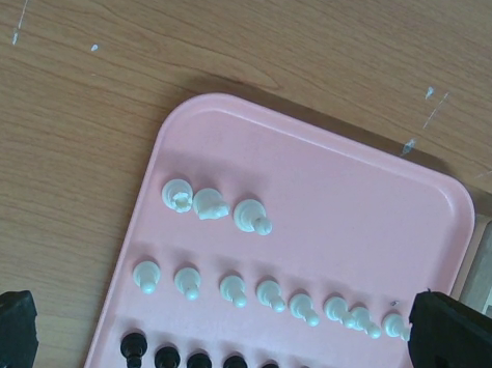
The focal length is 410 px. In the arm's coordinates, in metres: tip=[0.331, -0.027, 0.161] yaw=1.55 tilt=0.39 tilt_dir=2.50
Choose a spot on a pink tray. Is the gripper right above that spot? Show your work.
Pink tray: at (373, 228)
Where the gripper would land: (166, 203)
Offset right in the picture ≈ 0.137 m
Offset up in the picture ≈ -0.025 m
Picture right, in the arm's axes = (cos(yaw), sin(yaw)) = (cos(1.55), sin(1.55)) = (0.021, 1.000)
Picture up, in the arm's axes = (-sin(yaw), cos(yaw)) = (-1.000, 0.021)
Move = offset right · picture right + offset up · picture up = 0.137 · (0.021, 1.000) + (-0.025) · (-1.000, 0.021) = (0.028, 0.136) m
Target = tip + move = (0.331, -0.027) + (0.028, 0.136) = (0.359, 0.109) m
Length of the move = √(0.028² + 0.136²) = 0.139 m
Lined up (within 0.02 m)? 0.139 ≥ 0.02, so no
